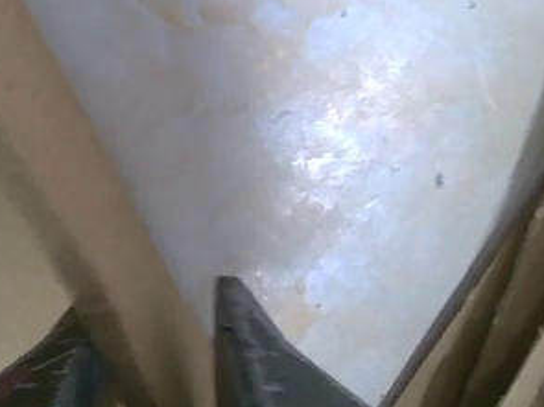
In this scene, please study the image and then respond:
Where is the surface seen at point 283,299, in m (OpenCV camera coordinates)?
(0.002, 0.021, 0.178)

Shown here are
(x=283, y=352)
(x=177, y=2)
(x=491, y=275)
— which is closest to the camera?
(x=283, y=352)

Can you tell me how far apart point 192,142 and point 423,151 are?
0.157 feet

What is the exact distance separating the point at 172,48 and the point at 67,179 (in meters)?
0.047

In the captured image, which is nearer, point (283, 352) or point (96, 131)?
point (283, 352)

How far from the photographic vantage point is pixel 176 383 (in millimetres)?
130

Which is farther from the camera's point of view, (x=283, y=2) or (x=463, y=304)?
(x=463, y=304)

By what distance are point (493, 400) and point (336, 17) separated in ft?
0.273

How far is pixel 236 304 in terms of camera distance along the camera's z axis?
126 millimetres

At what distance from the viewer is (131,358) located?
4.40 inches

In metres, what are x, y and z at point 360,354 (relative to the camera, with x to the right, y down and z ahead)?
(0.020, 0.034, 0.185)

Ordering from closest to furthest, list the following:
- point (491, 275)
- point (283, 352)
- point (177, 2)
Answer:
point (283, 352)
point (177, 2)
point (491, 275)

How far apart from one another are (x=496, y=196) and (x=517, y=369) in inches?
1.41

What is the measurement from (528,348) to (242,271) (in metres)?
0.060

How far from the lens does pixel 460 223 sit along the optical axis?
175 millimetres

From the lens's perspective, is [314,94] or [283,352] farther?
[314,94]

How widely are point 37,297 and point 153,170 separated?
0.038 m

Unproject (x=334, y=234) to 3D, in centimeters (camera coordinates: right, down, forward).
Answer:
(1.3, 0.7, 17.4)

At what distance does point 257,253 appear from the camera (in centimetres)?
17.4

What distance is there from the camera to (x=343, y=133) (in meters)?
0.166

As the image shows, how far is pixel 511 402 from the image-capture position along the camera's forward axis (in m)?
0.162

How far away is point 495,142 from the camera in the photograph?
170mm

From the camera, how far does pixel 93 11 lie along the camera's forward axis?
0.152 meters
